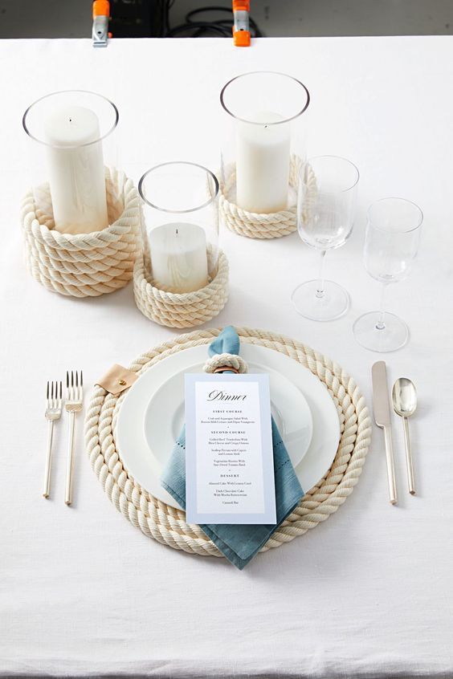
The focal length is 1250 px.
Input: Depth reading at the small rope candle holder located at (180, 247)?
Output: Approx. 5.6 feet
Input: Depth reading at the blue linen napkin?
Output: Approx. 5.0 feet
Input: Depth reading at the coiled rope placemat?
Output: Approx. 5.0 feet
Input: Depth reading at the large rope candle holder located at (77, 197)?
Output: Approx. 5.8 feet
Input: Depth reading at the rope candle holder located at (263, 152)?
Output: Approx. 6.0 feet
